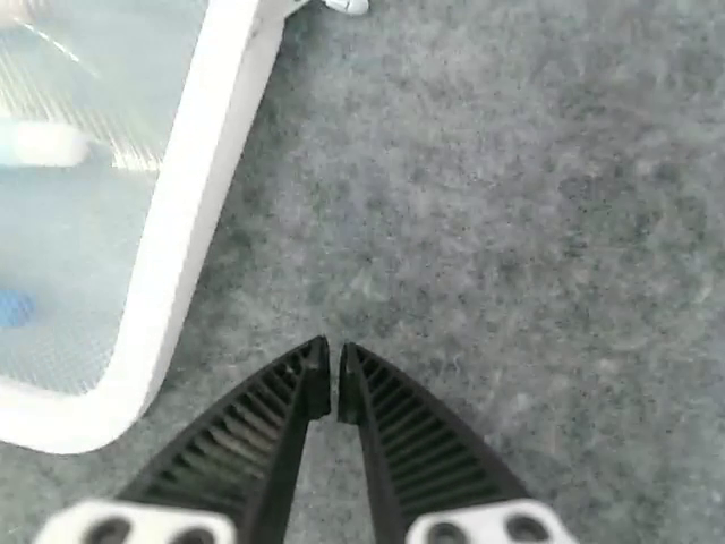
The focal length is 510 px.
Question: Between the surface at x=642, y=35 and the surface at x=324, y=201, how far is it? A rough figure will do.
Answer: Roughly 4 inches.

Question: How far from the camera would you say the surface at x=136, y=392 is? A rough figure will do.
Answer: Somewhere near 5 inches.

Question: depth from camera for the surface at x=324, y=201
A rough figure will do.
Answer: I'd estimate 5 inches.

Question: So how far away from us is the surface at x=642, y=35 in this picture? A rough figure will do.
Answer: The depth is 6 inches.

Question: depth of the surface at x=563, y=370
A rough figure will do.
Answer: Its depth is about 5 inches.

